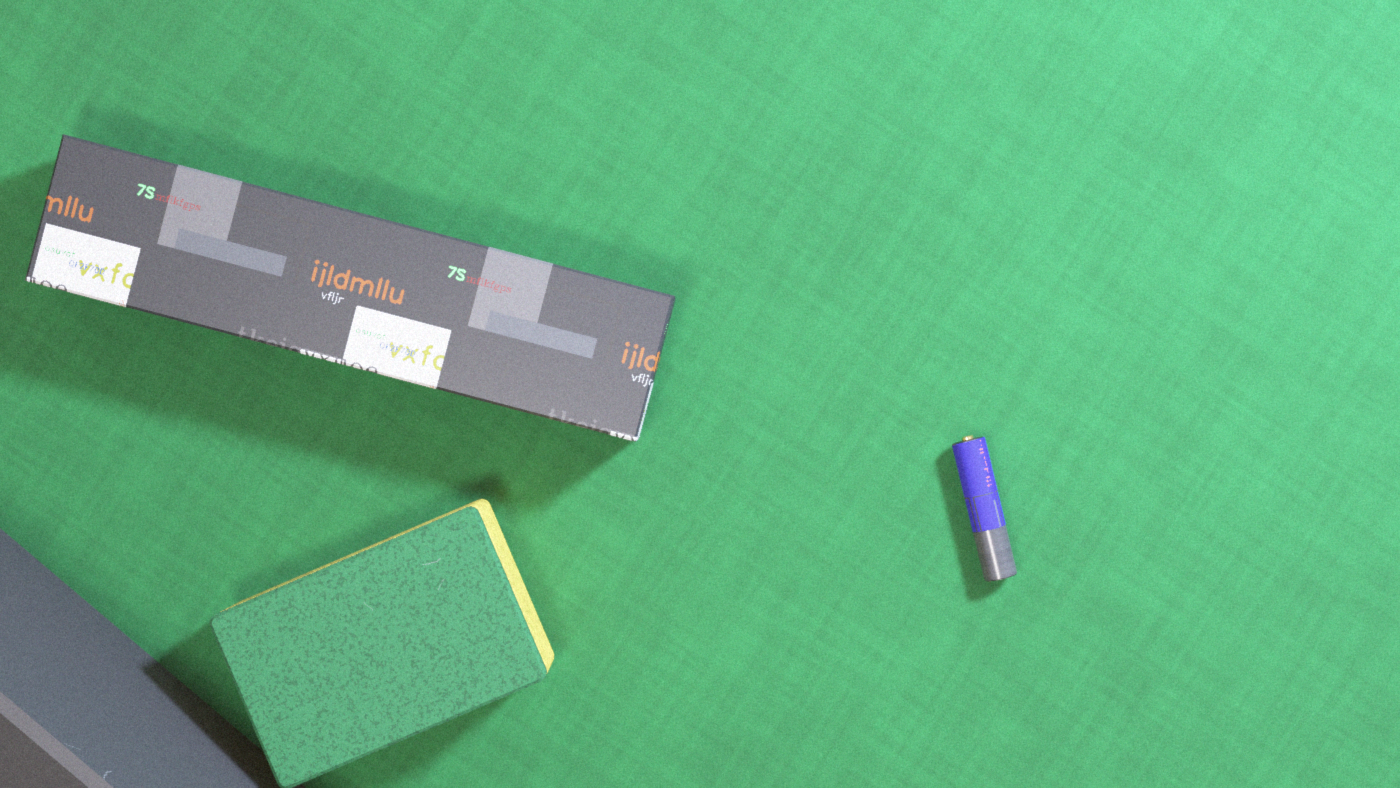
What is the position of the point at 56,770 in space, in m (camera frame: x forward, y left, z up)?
(0.675, 0.201, -0.118)

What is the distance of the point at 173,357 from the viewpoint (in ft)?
2.22

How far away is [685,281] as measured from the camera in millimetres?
676

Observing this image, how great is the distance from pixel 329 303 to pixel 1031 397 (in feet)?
0.72

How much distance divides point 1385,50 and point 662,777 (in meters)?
0.32

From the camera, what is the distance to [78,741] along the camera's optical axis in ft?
1.86

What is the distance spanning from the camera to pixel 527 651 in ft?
2.09

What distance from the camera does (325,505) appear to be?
0.68 meters

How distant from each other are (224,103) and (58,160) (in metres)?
0.06

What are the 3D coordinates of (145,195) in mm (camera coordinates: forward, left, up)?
(641, 165, 59)

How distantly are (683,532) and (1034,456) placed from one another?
0.369 feet

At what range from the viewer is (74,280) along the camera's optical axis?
0.64 m

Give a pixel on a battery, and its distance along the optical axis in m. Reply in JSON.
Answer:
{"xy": [984, 508], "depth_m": 0.666}

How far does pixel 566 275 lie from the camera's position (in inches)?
25.24

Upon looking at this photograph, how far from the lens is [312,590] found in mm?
637

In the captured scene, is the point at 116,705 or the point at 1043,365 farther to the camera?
the point at 1043,365
